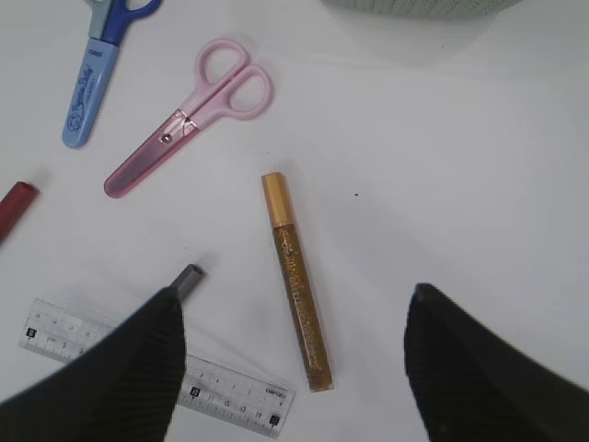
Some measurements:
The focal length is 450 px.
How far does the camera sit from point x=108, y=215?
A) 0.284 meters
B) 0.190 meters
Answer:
A
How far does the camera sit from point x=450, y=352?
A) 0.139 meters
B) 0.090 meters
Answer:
B
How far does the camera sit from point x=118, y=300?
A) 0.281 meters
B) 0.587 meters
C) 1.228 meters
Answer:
A
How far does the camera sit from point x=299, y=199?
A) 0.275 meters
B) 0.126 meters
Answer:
A
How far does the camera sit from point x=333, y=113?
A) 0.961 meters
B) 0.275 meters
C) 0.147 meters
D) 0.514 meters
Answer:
B
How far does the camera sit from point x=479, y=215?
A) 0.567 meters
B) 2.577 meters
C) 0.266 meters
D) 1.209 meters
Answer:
C
